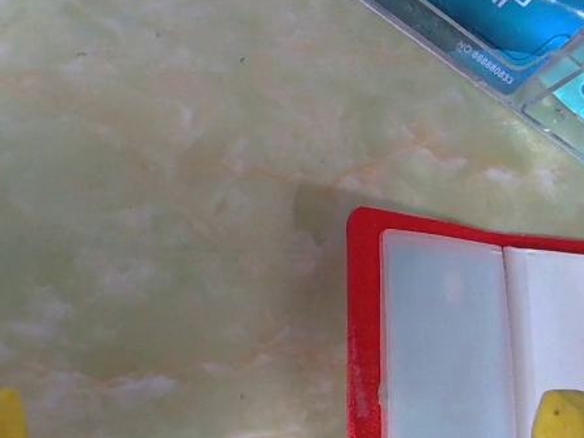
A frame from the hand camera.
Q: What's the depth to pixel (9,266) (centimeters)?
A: Roughly 13.6 centimetres.
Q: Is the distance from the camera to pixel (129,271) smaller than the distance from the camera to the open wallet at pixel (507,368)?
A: Yes.
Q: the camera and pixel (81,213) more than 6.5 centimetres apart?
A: Yes.
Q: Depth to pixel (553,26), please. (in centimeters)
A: Roughly 19.1 centimetres.
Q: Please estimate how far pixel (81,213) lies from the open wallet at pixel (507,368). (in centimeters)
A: Roughly 14.9 centimetres.
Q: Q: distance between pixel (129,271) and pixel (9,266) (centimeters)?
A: Roughly 3.2 centimetres.
